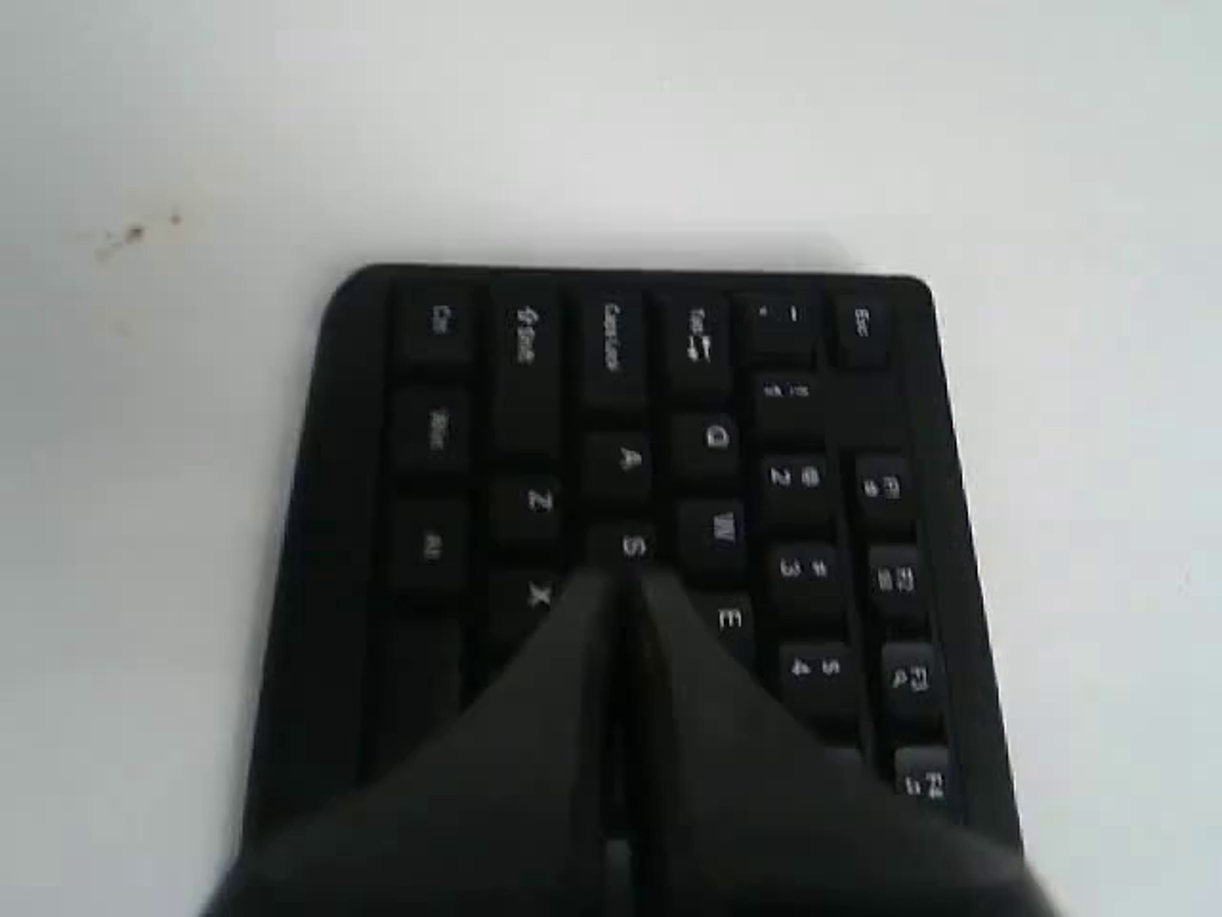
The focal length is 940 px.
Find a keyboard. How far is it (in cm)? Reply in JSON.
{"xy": [745, 430], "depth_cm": 20.4}
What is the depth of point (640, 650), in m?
0.094
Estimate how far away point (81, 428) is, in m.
0.206
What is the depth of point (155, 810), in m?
0.182
